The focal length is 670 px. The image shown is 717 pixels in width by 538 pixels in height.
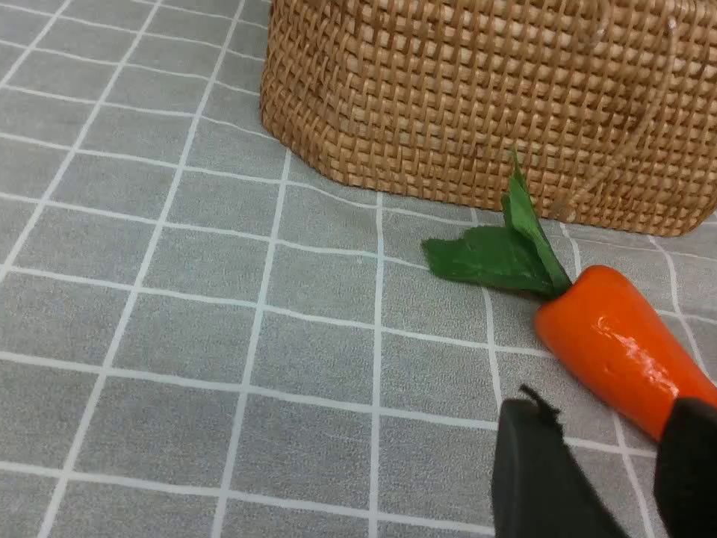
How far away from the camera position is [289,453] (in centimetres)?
21.9

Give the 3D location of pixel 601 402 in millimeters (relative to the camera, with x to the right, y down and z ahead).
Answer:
(95, 52, 266)

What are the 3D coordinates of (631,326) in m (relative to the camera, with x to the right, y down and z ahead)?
(0.103, 0.022, 0.258)

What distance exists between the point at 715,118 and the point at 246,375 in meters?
0.239

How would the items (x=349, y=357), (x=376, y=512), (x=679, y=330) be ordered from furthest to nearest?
1. (x=679, y=330)
2. (x=349, y=357)
3. (x=376, y=512)

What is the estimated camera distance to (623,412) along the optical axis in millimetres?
260

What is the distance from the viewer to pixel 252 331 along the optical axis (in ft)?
0.827

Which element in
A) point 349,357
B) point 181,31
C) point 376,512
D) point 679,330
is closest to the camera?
point 376,512

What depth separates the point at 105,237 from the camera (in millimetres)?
271

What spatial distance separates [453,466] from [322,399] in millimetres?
50

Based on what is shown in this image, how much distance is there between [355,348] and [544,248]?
9.2cm

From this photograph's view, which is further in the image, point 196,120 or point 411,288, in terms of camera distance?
point 196,120

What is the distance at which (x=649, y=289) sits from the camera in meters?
0.324

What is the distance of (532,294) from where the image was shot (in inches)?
11.91

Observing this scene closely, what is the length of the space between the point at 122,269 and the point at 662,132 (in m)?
0.245

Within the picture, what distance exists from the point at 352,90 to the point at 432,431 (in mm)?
153

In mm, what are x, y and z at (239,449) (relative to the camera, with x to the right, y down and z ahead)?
(-38, 58, 216)

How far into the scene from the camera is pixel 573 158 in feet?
1.057

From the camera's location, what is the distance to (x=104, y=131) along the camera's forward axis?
32.0 centimetres

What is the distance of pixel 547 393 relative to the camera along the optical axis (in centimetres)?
26.3

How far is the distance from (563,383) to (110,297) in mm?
178

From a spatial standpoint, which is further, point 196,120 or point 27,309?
point 196,120

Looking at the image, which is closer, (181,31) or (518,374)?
(518,374)
